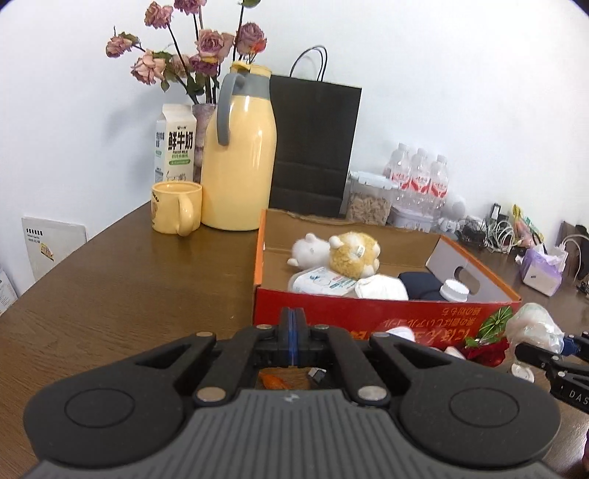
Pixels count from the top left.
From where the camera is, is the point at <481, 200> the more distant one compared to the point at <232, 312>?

yes

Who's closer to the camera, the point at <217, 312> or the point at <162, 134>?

Closer: the point at <217, 312>

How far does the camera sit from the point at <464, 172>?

Roughly 0.714 metres.

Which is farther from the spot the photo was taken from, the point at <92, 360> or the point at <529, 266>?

My answer is the point at <529, 266>.

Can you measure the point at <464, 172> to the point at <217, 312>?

~0.806 metres

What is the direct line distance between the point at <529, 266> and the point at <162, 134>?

Close to 0.892 metres.

